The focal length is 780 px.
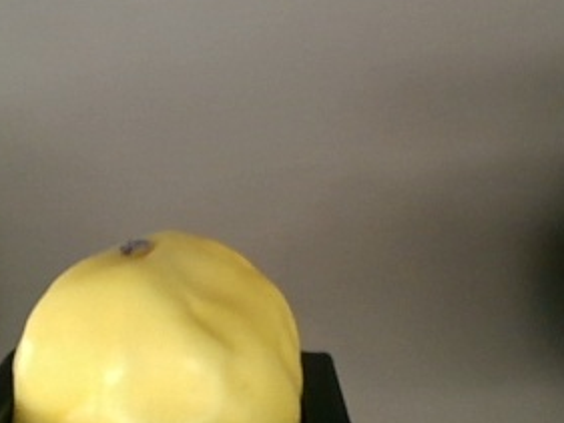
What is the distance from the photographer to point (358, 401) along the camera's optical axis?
0.358 meters

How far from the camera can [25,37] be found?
13.41 inches

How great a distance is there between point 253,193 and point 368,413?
11.0cm

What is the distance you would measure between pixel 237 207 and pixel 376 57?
89mm

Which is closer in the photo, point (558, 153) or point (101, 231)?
point (558, 153)

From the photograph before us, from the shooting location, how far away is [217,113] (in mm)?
332

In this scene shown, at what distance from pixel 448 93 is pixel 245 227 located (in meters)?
0.104

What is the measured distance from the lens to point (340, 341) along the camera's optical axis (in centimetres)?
35.1

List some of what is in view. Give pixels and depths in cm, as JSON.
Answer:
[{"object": "potato", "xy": [155, 399], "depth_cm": 12.5}]

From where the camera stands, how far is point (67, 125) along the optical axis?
349mm

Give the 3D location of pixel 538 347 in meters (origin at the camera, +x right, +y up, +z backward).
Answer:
(0.104, -0.055, -0.335)

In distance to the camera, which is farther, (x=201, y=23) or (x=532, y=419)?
(x=532, y=419)

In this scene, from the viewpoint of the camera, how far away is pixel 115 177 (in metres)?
0.351

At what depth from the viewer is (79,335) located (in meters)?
0.129

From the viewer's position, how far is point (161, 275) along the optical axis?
0.441 ft

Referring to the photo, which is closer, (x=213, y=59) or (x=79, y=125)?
(x=213, y=59)

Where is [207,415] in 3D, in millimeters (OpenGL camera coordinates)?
(-12, -32, -126)

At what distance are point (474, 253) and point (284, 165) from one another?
86 millimetres
